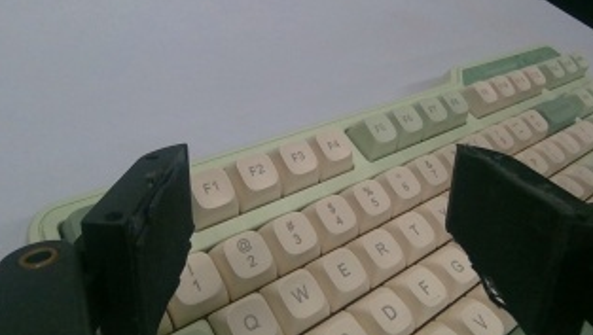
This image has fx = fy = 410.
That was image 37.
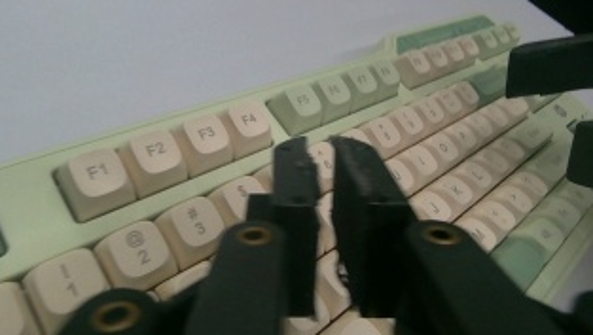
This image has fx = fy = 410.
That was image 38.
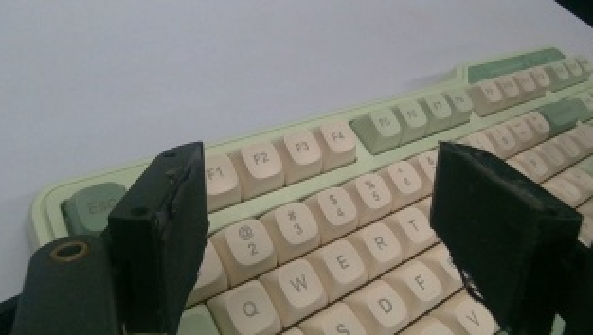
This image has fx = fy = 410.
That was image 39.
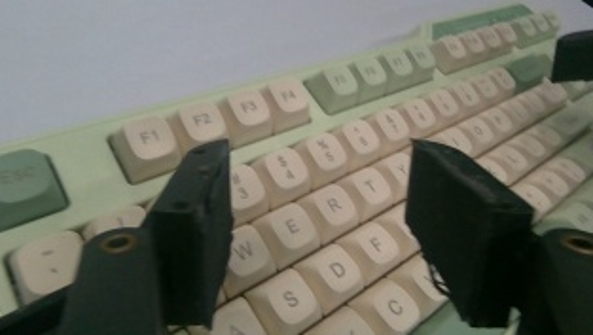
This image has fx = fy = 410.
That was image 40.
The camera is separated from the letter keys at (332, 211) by 14.2 cm.
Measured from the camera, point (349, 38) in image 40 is 26.9 cm away.
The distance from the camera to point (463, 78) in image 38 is 24.2 cm.
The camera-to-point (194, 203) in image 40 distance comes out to 8.0 cm.
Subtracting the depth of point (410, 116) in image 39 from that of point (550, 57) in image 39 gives 10.8 cm.
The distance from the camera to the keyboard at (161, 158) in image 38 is 12.9 cm.
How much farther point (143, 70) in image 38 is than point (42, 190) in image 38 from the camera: 8.4 cm.
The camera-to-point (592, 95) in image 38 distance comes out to 37.1 cm.
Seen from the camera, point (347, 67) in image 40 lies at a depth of 18.5 cm.
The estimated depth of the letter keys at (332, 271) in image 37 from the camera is 13.9 cm.
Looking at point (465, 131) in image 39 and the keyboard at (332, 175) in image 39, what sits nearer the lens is the keyboard at (332, 175) in image 39.
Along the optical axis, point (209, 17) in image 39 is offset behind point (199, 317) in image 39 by 14.8 cm.
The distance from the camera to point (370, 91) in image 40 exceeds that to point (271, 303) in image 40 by 6.8 cm.
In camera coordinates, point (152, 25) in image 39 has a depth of 24.1 cm.
